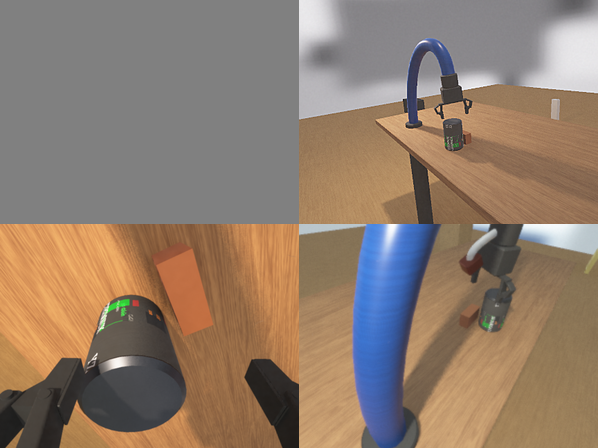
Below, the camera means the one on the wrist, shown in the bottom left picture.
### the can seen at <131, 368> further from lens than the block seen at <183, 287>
No

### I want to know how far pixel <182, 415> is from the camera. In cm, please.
32.0

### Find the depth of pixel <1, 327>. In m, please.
0.208

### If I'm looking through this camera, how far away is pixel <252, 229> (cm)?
17.7

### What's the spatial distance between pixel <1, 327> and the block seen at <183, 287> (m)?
0.199

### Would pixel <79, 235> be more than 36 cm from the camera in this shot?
No

